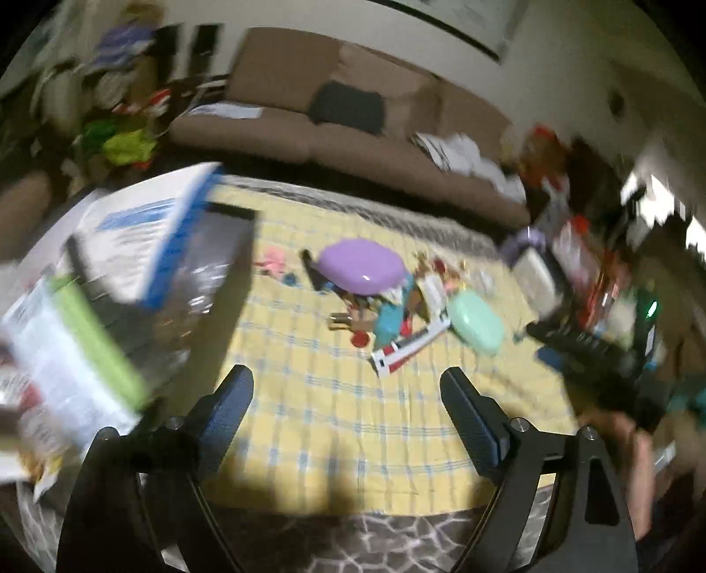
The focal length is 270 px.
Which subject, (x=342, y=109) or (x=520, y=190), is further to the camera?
(x=520, y=190)

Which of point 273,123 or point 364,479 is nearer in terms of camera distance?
point 364,479

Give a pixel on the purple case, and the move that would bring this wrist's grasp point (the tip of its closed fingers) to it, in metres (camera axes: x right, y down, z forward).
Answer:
(360, 265), offset (0.019, -0.073, 0.252)

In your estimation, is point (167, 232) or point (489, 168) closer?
point (167, 232)

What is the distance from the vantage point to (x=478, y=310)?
41.1 cm

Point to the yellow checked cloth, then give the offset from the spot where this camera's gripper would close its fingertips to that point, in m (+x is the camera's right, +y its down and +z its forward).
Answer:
(336, 397), offset (-0.011, 0.079, 0.150)

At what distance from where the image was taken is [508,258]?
661mm

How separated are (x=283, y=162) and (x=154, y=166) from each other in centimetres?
65.7

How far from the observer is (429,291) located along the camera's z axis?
1.271 feet

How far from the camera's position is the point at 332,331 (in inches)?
13.38

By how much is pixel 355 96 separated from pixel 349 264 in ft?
3.952

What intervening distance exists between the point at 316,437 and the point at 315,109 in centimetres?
140.9

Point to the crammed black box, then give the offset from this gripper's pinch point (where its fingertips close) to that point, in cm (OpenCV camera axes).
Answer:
[234,266], offset (-9.8, -5.7, 9.3)

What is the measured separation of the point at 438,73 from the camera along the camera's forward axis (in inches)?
49.46

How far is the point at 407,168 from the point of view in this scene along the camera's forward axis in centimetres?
103.6

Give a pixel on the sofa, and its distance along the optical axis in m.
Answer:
(353, 146), 0.987 m

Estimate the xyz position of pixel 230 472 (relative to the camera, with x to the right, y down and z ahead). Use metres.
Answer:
(-0.106, 0.164, 0.192)

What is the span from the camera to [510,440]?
0.212ft

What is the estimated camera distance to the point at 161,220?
159 mm

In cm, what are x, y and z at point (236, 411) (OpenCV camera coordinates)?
(-4.3, 4.7, 9.3)

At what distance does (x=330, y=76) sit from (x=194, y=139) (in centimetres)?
78.2
